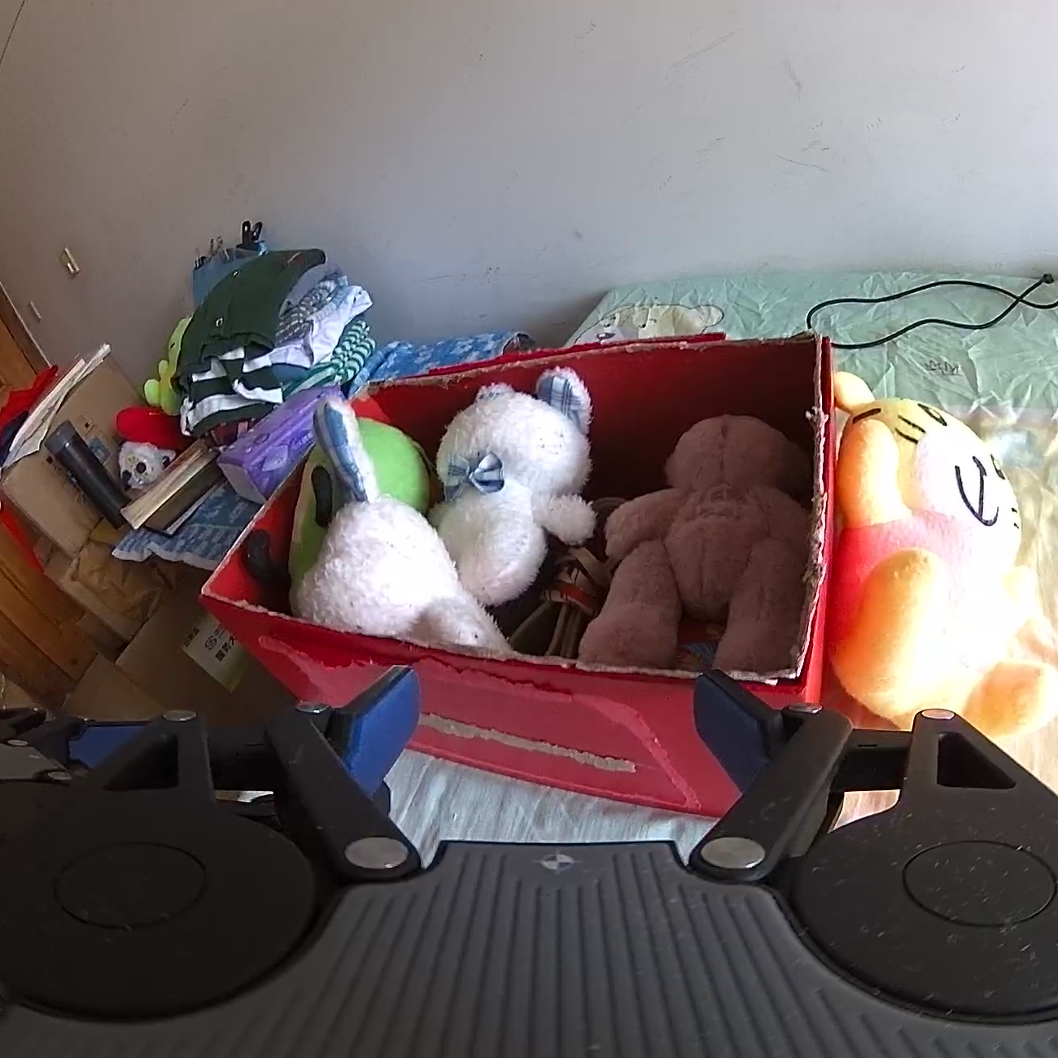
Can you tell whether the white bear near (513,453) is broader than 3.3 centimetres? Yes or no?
Yes
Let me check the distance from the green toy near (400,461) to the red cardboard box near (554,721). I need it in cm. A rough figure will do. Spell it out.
Seventeen centimetres
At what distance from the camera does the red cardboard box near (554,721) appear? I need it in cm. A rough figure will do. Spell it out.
Twenty-one centimetres
